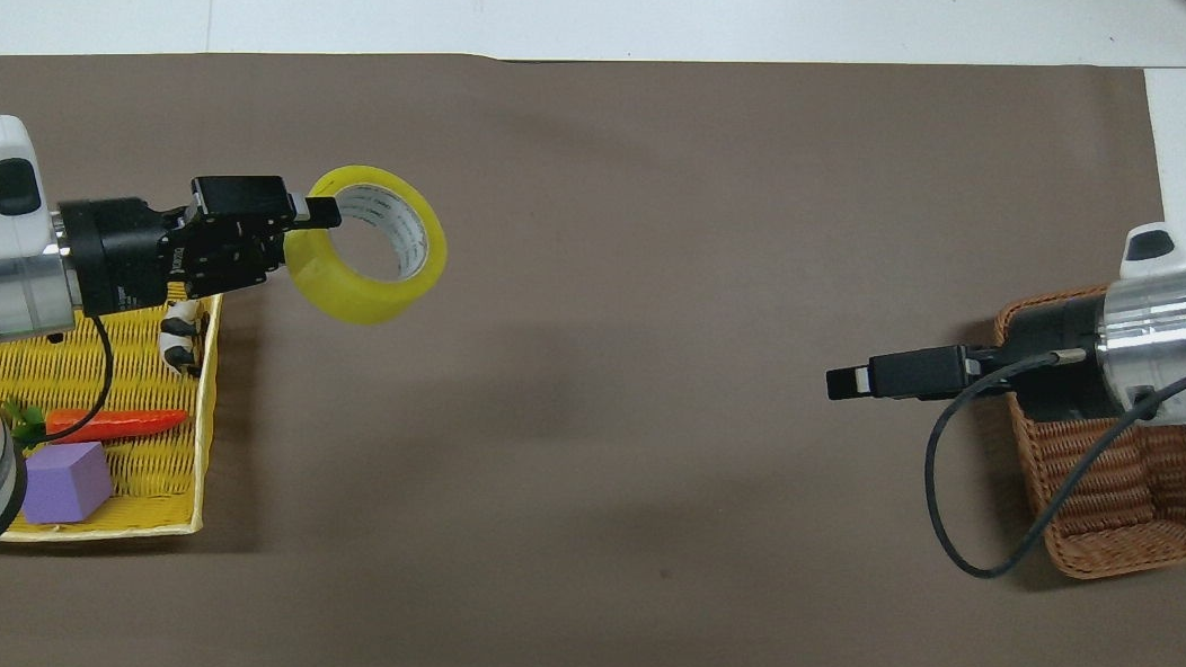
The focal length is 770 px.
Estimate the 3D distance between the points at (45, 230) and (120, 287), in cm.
5.2
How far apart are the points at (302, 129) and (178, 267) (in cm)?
44.8
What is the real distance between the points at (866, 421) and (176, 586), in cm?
78.3
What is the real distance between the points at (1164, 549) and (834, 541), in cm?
33.7
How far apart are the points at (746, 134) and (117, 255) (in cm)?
71.1
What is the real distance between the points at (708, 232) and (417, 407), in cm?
39.2
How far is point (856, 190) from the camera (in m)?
0.91
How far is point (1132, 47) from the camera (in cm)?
94.7
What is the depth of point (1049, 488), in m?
0.82
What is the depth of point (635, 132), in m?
0.92
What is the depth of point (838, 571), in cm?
85.3
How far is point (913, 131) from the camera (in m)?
0.93
